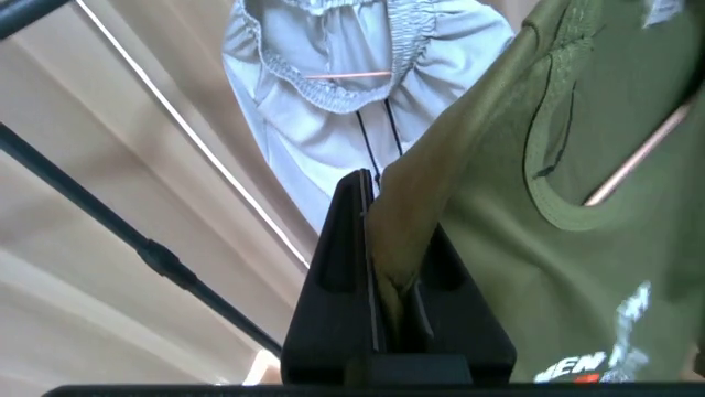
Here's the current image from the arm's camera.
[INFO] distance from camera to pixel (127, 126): 563 millimeters
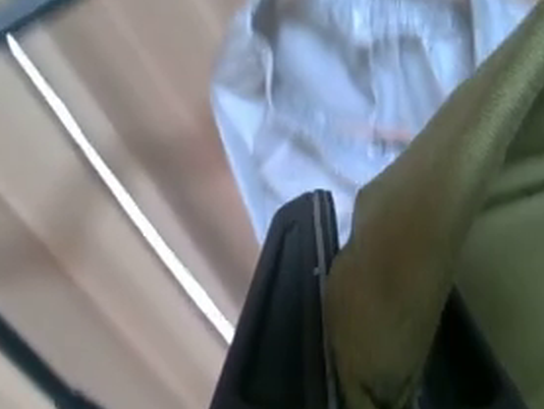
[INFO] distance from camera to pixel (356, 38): 377 millimeters
